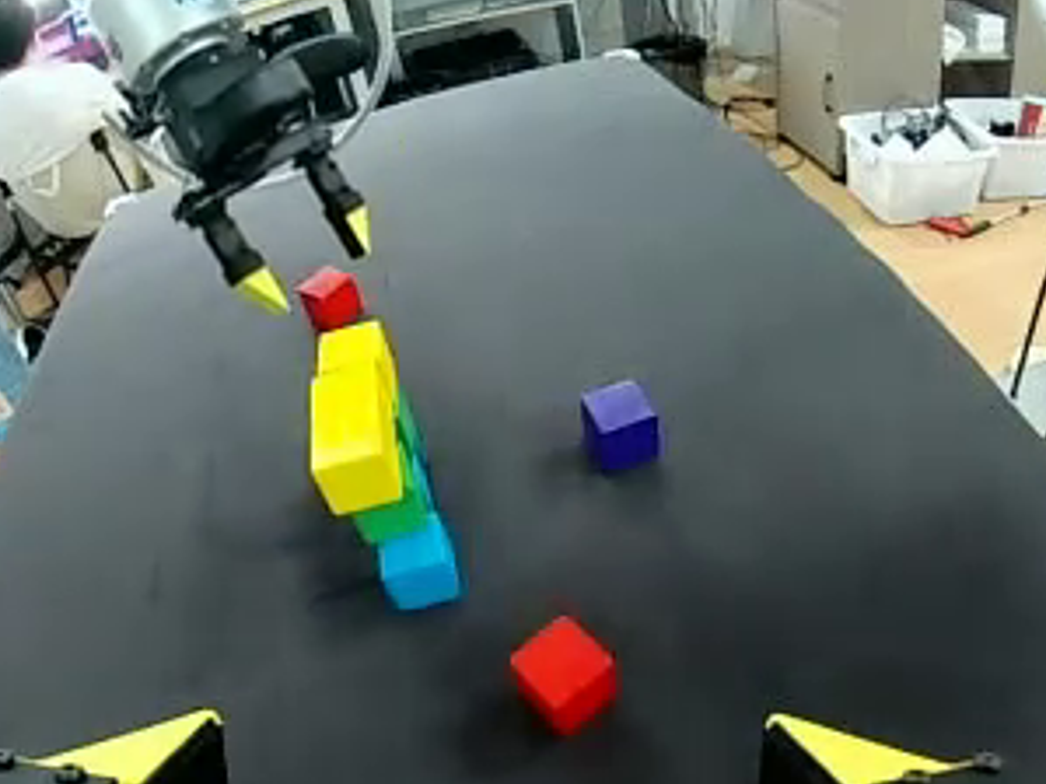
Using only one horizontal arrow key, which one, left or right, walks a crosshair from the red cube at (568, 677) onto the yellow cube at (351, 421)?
Left.
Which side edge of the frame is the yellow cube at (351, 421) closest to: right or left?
Left.
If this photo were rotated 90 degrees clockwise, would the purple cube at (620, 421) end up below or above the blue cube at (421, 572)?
Below.
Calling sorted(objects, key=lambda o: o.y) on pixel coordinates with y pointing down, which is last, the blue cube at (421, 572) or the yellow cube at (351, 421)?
The blue cube.
